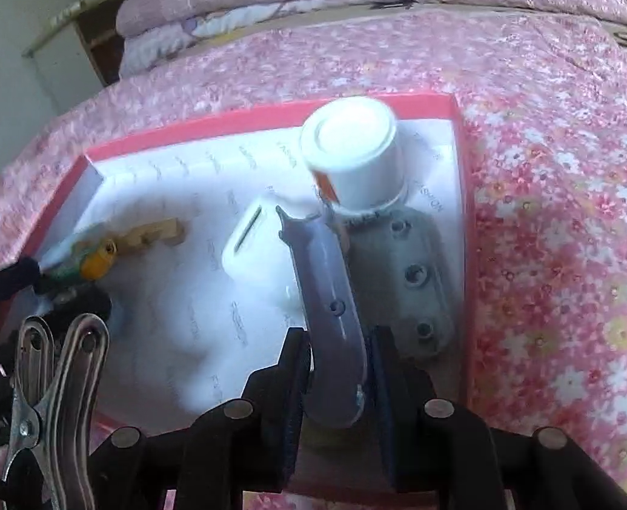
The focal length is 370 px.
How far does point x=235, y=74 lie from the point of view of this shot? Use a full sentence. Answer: The depth of point x=235, y=74 is 370 millimetres.
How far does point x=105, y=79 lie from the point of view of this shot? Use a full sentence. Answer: The depth of point x=105, y=79 is 1204 millimetres.
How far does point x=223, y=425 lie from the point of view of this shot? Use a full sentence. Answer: The depth of point x=223, y=425 is 75 millimetres.
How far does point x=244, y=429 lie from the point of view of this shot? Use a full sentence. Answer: The depth of point x=244, y=429 is 75 millimetres.
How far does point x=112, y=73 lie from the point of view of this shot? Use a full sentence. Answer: The depth of point x=112, y=73 is 1229 millimetres.
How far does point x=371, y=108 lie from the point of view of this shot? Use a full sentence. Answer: The depth of point x=371, y=108 is 144 millimetres.
